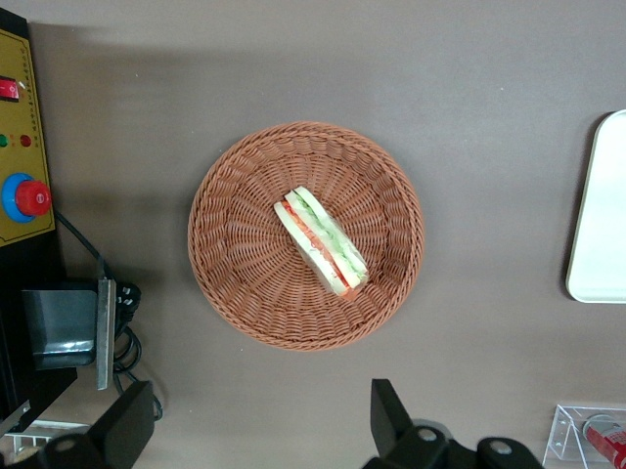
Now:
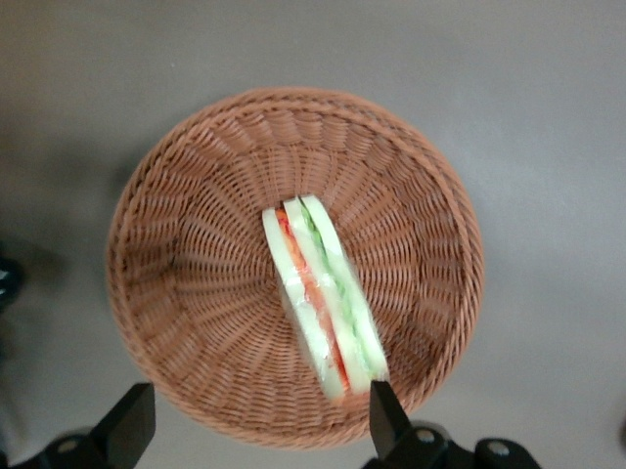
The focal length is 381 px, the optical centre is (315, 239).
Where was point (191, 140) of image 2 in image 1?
[219, 175]
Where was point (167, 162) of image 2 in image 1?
[210, 193]
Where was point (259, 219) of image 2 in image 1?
[273, 210]
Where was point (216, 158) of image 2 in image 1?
[236, 181]
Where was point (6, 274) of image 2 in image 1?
[129, 290]
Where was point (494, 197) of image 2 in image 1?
[419, 151]
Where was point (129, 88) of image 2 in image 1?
[170, 154]
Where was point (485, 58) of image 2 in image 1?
[384, 65]
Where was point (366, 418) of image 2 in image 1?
[376, 314]
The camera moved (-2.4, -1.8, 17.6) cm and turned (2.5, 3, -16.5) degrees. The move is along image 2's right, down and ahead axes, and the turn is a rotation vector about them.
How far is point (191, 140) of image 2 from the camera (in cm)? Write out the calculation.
Match in image 1: (219, 175)
Lens distortion: small
Without the rotation = (219, 175) rotated by (-2.5, -3, 16.5) degrees = (219, 163)
Parallax in x = 219 - 191 = 28 px
Pixels from centre = 219 - 315 = -96 px
Depth = (focal length · move right - pixels from centre · move ahead) / parallax = (381 · (-2.4) - (-96) · 17.6) / 28 = (-914.4 - (-1689.6)) / 28 = 775.2 / 28 = 27.7 cm
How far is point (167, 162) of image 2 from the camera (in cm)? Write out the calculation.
Match in image 1: (210, 193)
Lens distortion: small
Without the rotation = (210, 193) rotated by (-2.5, -3, 16.5) degrees = (204, 178)
Parallax in x = 204 - 167 = 37 px
Pixels from centre = 204 - 315 = -111 px
Depth = (focal length · move right - pixels from centre · move ahead) / parallax = (381 · (-2.4) - (-111) · 17.6) / 37 = (-914.4 - (-1953.6)) / 37 = 1039.2 / 37 = 28.1 cm
